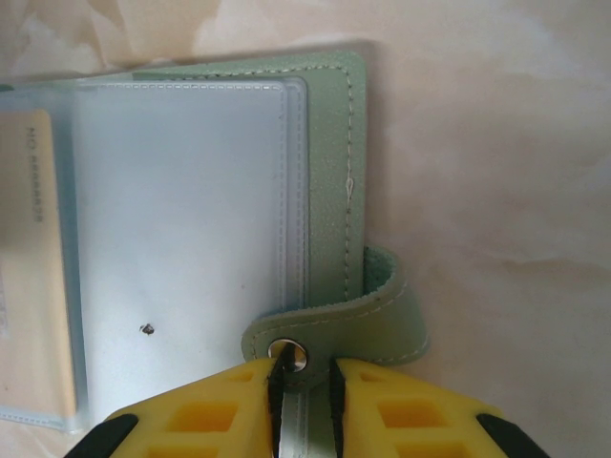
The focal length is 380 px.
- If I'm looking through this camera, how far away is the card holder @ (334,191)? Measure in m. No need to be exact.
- The depth is 0.08 meters.
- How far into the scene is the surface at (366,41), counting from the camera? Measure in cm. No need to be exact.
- Its depth is about 8 centimeters.
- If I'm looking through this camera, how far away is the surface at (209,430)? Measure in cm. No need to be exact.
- 7 centimeters.
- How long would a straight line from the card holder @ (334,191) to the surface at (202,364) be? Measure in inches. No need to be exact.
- I'd say 2 inches.
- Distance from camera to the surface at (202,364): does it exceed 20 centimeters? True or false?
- False
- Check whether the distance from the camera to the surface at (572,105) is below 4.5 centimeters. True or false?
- False
